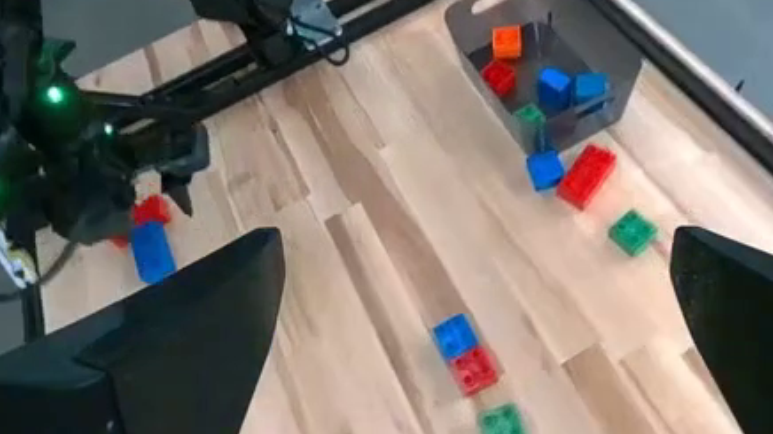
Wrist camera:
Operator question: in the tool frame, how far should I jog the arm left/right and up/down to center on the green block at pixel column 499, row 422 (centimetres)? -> 4.6 centimetres right and 31.6 centimetres down.
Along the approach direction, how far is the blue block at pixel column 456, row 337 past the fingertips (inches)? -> 12.9 inches.
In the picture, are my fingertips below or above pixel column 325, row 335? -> Above.
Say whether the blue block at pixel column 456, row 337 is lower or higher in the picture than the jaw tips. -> Lower.
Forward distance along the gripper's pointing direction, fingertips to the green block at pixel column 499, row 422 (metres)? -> 0.266 metres.
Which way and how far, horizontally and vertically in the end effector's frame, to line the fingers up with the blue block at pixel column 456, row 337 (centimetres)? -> 1.3 centimetres right and 27.9 centimetres down.
